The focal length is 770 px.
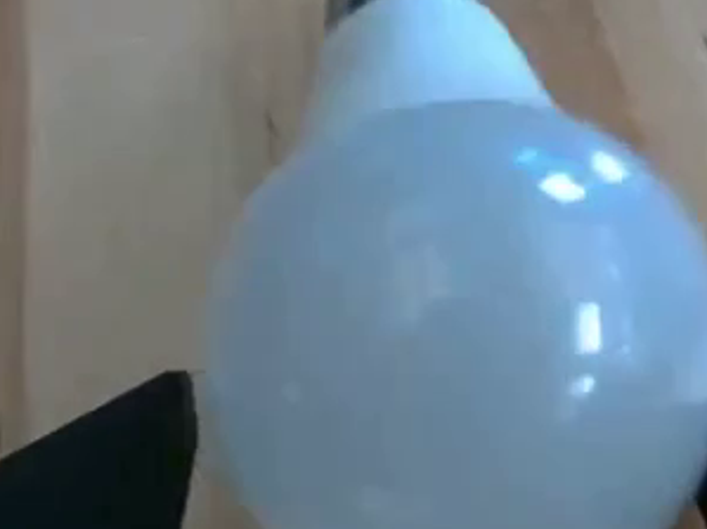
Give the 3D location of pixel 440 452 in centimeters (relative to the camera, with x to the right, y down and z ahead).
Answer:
(0.8, 1.7, 7.0)

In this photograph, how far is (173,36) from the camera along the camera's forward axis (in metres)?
0.14

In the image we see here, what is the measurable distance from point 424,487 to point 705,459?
0.03 m

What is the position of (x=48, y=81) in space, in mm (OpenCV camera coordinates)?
(-58, -35, 147)

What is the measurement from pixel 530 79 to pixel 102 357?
0.08m

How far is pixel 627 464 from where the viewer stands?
0.07 m

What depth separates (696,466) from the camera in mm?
77

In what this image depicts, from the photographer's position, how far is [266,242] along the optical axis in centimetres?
7.7

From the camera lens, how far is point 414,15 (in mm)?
101

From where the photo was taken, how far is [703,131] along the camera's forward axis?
11.8 cm

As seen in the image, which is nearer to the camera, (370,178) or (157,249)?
(370,178)

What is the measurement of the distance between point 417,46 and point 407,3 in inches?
0.56

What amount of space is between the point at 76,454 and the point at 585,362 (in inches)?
2.02

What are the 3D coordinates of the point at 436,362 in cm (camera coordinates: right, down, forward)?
(0.8, 0.9, 6.9)

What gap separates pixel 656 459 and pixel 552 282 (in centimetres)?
2.0

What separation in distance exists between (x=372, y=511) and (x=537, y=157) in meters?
0.04

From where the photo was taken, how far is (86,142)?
140 mm

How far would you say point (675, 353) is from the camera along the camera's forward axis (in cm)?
7.4

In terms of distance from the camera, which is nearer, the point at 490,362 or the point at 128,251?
the point at 490,362

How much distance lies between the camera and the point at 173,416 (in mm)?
96

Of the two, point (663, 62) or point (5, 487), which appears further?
point (663, 62)
